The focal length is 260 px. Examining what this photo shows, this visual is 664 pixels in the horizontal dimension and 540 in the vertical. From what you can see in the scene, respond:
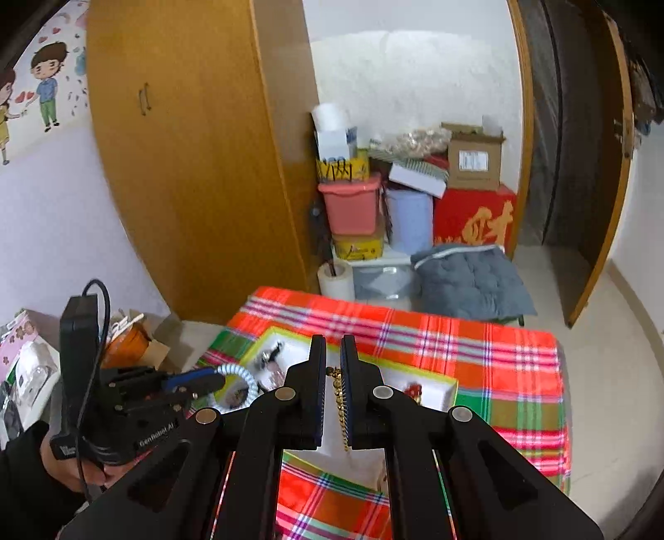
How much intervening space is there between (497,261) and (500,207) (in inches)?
11.83

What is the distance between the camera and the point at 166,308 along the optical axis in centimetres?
114.5

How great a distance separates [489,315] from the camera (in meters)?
0.61

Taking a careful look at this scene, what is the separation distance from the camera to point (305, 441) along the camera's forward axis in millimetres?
65

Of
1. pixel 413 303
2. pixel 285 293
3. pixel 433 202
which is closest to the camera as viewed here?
pixel 285 293

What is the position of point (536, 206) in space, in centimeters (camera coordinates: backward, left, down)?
(-119.2, -131.7, -46.5)

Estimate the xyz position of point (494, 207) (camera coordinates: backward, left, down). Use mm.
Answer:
(-902, -705, -306)

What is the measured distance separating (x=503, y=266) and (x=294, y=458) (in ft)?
2.82

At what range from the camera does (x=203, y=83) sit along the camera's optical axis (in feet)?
1.52

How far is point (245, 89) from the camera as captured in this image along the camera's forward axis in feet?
1.58

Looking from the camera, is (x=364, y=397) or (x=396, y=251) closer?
(x=364, y=397)

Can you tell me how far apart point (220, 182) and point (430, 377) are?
711 millimetres

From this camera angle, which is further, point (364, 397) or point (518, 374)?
point (518, 374)

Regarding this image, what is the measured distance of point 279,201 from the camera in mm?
680

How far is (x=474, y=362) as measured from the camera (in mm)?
309

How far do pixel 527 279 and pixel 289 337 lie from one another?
138.5cm

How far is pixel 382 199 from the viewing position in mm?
970

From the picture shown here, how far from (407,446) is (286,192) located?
0.69 metres

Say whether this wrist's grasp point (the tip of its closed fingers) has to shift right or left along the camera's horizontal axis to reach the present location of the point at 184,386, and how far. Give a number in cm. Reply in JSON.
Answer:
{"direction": "left", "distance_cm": 12.9}

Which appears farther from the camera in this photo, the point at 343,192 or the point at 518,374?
the point at 343,192

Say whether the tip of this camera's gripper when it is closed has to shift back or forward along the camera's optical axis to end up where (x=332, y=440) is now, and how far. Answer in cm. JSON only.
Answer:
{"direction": "forward", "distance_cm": 13.1}

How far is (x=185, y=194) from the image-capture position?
2.297ft

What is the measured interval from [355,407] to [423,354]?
0.30 meters

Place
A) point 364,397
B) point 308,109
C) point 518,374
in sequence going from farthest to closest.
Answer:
1. point 308,109
2. point 518,374
3. point 364,397

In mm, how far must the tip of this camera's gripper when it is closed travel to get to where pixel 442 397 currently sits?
235

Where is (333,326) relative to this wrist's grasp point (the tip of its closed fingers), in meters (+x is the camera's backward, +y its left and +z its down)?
(-0.280, -0.003, 0.040)

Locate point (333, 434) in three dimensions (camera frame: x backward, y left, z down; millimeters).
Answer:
(-266, -3, 185)
